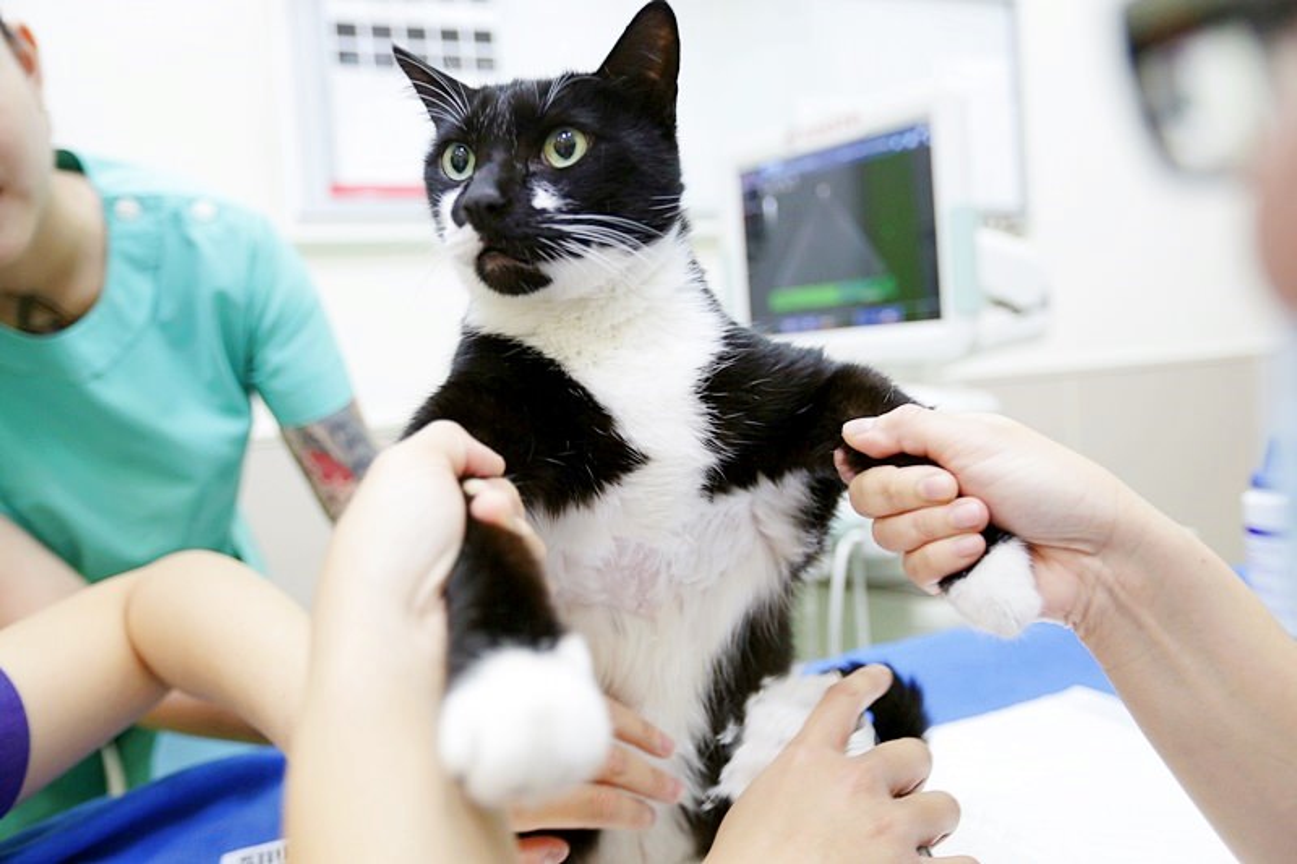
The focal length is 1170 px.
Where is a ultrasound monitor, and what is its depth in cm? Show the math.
Pixel: (856, 245)
Endpoints: (850, 128), (866, 362)
Size in pixels = √((866 − 850)² + (362 − 128)²) = 235 px
Physical size ≈ 27.0 cm
Depth = focal length × physical size / size in pixels = 1170 × 27.0 / 235 = 134.4 cm
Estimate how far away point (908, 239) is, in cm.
128.8
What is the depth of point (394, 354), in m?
1.529
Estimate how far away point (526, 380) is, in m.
0.682
